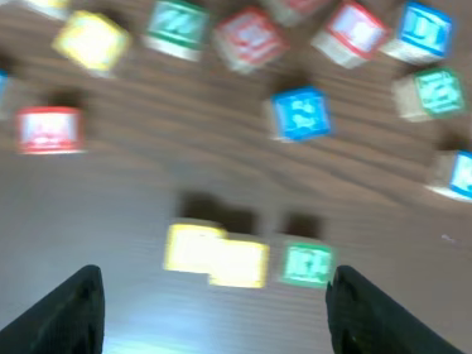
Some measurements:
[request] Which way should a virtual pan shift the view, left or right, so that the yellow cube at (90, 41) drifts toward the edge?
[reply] right
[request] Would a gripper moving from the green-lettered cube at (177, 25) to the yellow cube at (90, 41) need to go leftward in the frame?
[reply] yes
